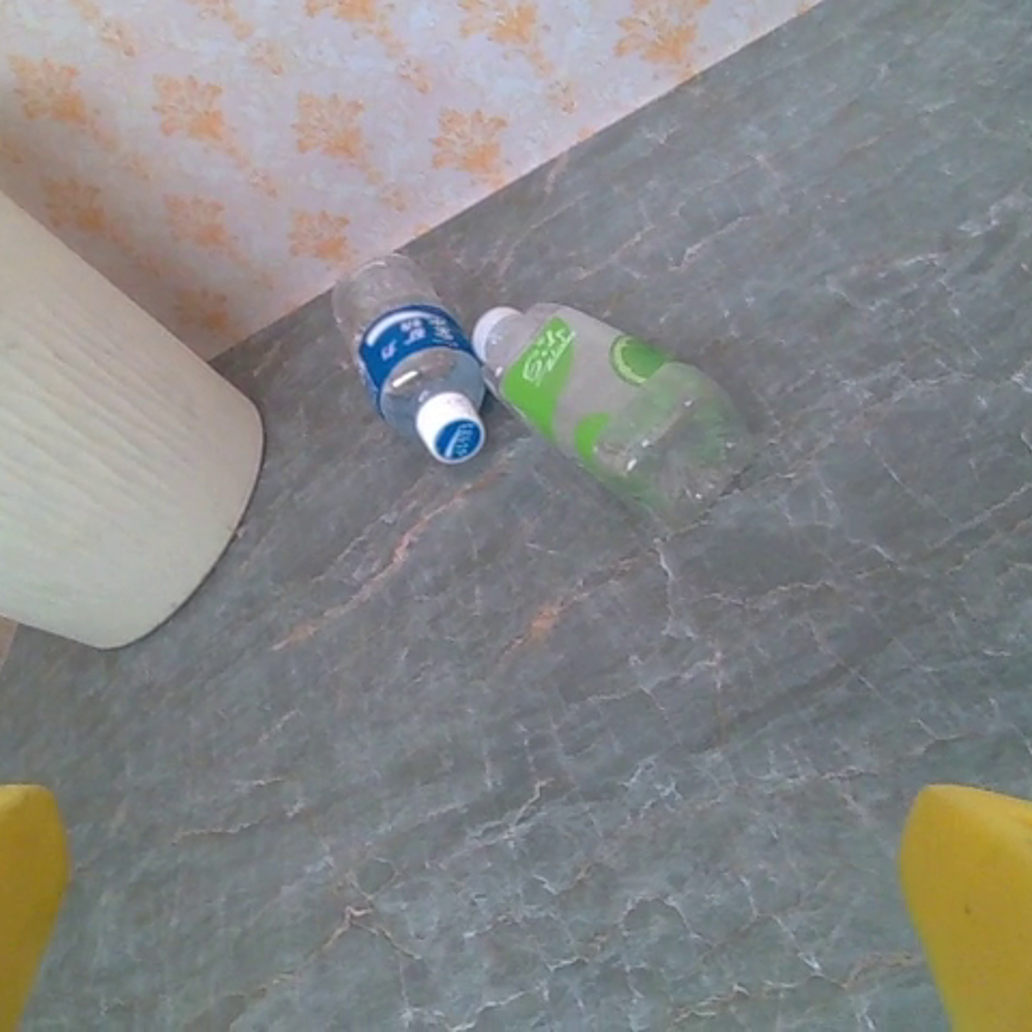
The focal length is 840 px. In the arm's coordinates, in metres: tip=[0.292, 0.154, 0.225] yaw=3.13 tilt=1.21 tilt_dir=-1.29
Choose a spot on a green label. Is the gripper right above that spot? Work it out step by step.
Green label: at (618, 400)
Where the gripper would land: (953, 1012)
Offset right in the image ≈ -0.042 m
Offset up in the image ≈ 0.206 m
Image right, in the arm's axes = (cos(yaw), sin(yaw)) = (cos(3.13), sin(3.13)) = (-1.000, 0.012)
Image up, in the arm's axes = (-sin(yaw), cos(yaw)) = (-0.012, -1.000)
Move = offset right * image right + offset up * image up = -0.042 * (-1.000, 0.012) + 0.206 * (-0.012, -1.000) = (0.040, -0.207) m
New position = tip + move = (0.292, 0.154) + (0.040, -0.207) = (0.332, -0.053) m
Length of the move = sqrt(0.040^2 + (-0.207)^2) = 0.211 m
Lined up (within 0.02 m)? 0.211 >= 0.02, so no
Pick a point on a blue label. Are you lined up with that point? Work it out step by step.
Blue label: at (407, 349)
Where the gripper would land: (953, 1012)
Offset right in the image ≈ -0.153 m
Offset up in the image ≈ 0.302 m
Image right, in the arm's axes = (cos(yaw), sin(yaw)) = (cos(3.13), sin(3.13)) = (-1.000, 0.012)
Image up, in the arm's axes = (-sin(yaw), cos(yaw)) = (-0.012, -1.000)
Move = offset right * image right + offset up * image up = -0.153 * (-1.000, 0.012) + 0.302 * (-0.012, -1.000) = (0.149, -0.304) m
New position = tip + move = (0.292, 0.154) + (0.149, -0.304) = (0.441, -0.150) m
Length of the move = sqrt(0.149^2 + (-0.304)^2) = 0.339 m
Lined up (within 0.02 m)? 0.339 >= 0.02, so no
